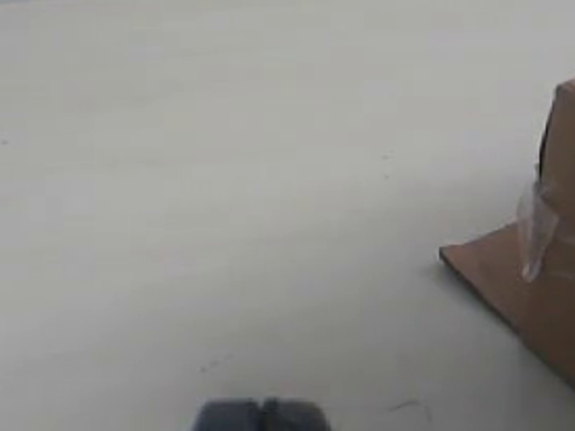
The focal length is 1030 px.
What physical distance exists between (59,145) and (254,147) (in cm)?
9.6

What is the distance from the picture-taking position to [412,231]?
1.382 ft

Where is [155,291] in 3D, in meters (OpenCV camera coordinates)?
(-0.051, 0.030, 0.400)

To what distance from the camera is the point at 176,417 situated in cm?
34.5

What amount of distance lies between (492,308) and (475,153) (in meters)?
0.109

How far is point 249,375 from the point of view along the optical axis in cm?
35.9

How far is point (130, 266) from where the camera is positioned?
41.4 cm

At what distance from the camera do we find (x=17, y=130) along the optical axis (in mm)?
510

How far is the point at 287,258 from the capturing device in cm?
41.1

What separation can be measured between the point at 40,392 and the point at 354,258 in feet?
0.430

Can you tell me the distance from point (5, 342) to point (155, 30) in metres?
0.264

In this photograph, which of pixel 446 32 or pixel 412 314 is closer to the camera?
pixel 412 314

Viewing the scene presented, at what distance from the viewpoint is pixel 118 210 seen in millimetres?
447

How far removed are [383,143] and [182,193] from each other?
9.7 cm

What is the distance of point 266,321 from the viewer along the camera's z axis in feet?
1.253

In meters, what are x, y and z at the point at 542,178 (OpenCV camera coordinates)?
(0.078, -0.011, 0.319)

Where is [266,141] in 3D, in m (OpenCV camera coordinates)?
(-0.010, -0.035, 0.487)

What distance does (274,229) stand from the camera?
1.403ft

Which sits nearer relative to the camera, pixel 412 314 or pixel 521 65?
pixel 412 314
